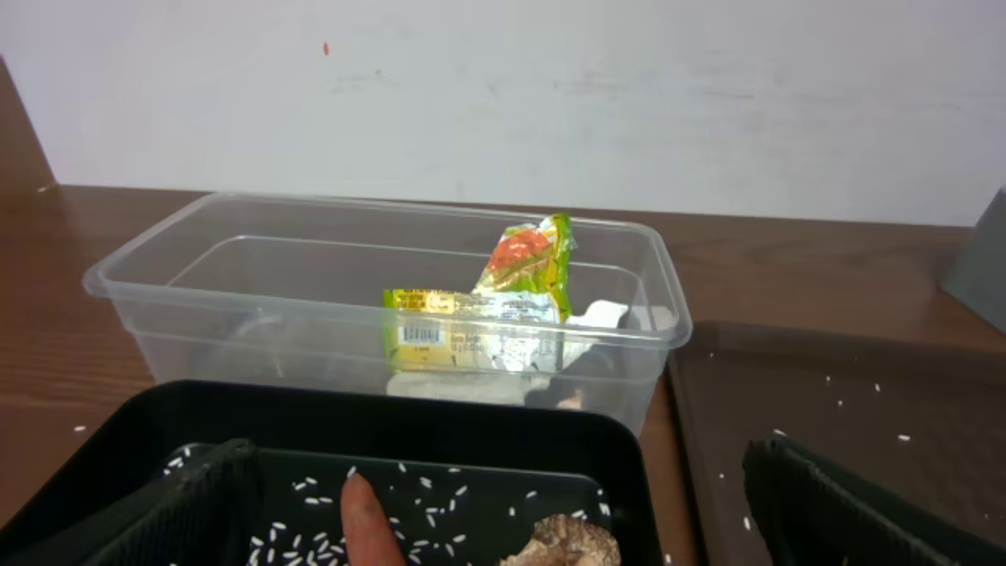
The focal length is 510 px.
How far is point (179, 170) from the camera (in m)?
0.604
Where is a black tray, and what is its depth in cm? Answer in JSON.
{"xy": [500, 450], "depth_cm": 28.4}
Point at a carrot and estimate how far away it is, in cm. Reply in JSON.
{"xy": [374, 541], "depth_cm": 22.9}
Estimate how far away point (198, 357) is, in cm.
28.7
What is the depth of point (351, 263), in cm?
38.3
